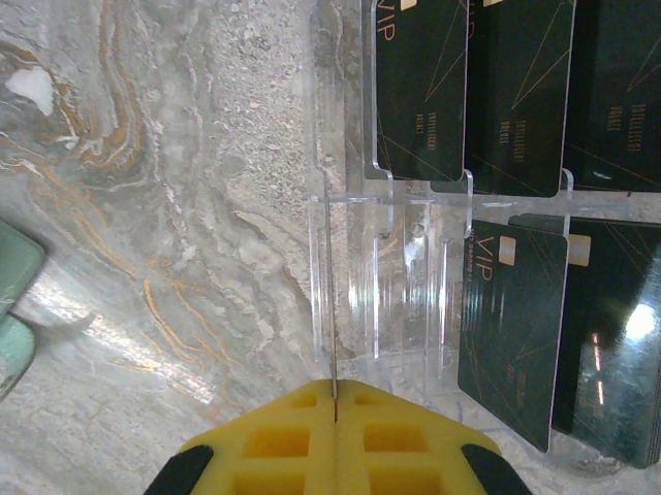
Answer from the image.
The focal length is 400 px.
(1) Is the credit cards at (516, 93) set back farther from the camera than the rack at (382, 299)?
Solution: no
(2) Is point (99, 388) set back farther from the camera than point (631, 381)?
Solution: yes
(3) Is point (490, 336) set back farther from the camera than point (19, 466)?
Solution: no
(4) Is point (558, 216) set back farther from the camera than point (113, 421)?
Solution: no
(5) Quick check: how far is the rack at (382, 299) from the credit cards at (516, 93) (centimeters)?
Solution: 13.4
(6) Q: distance between point (431, 294) and point (558, 216) (centimeters)?
Solution: 10.3
(7) What's the z-distance of point (431, 294) from the camera (centimeters)?
Solution: 24.0
(8) Tell me how far it is between point (19, 466) and point (631, 381). Answer in centimeters.
Solution: 30.1
